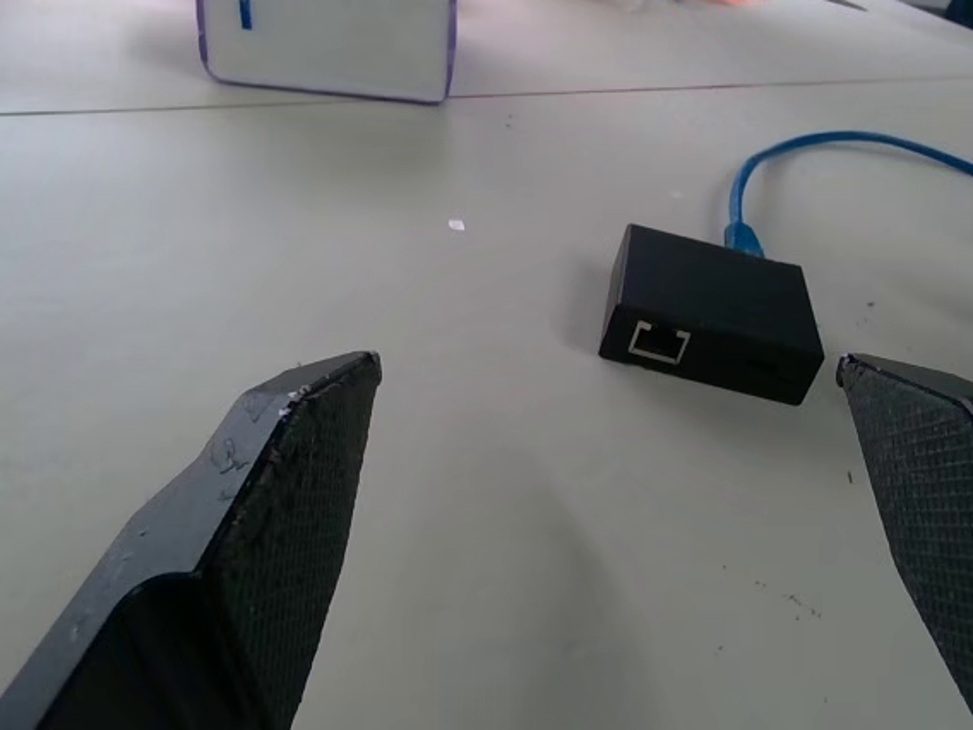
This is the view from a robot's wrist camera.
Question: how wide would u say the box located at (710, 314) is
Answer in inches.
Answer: Around 2.2 inches.

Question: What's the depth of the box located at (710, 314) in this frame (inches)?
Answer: Around 7.0 inches.

